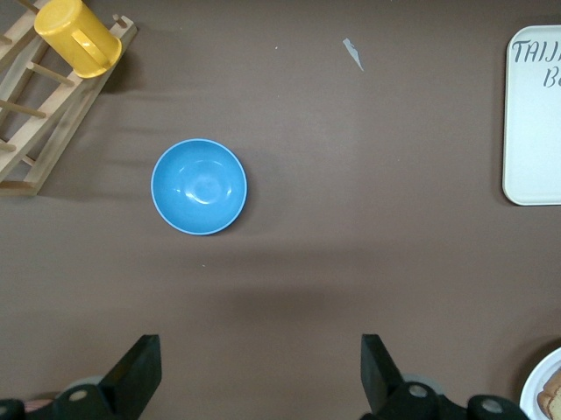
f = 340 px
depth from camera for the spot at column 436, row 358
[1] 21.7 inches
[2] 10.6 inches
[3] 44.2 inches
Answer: [1]
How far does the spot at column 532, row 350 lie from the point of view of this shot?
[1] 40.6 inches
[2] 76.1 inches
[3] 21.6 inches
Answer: [3]
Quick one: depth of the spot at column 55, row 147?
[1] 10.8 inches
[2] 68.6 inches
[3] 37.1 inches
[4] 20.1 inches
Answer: [4]
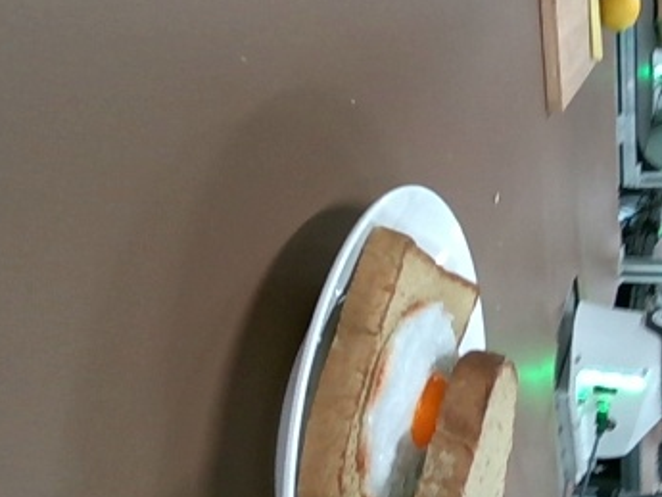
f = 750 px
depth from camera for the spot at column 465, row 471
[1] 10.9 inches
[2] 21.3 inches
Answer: [1]
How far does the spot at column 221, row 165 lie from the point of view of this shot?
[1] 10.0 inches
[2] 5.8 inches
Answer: [1]
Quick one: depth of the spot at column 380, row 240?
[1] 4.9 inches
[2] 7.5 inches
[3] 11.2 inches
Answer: [3]
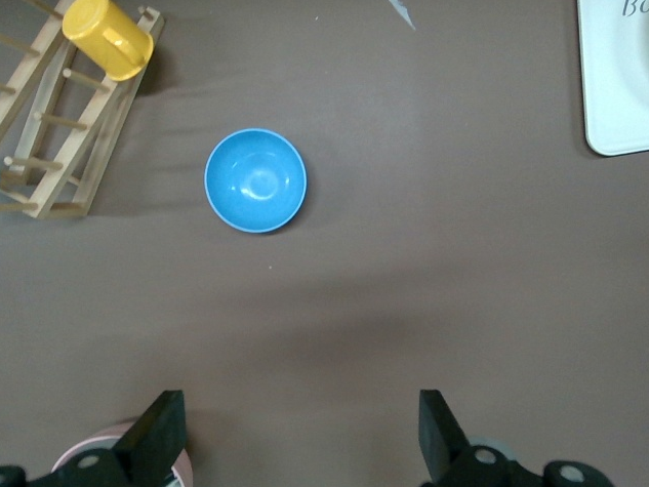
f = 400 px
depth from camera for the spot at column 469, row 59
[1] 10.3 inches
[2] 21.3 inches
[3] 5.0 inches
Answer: [2]
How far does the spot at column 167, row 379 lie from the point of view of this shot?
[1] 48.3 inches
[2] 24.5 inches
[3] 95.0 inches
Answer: [2]
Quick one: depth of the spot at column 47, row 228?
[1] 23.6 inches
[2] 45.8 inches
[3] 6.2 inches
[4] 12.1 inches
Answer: [1]
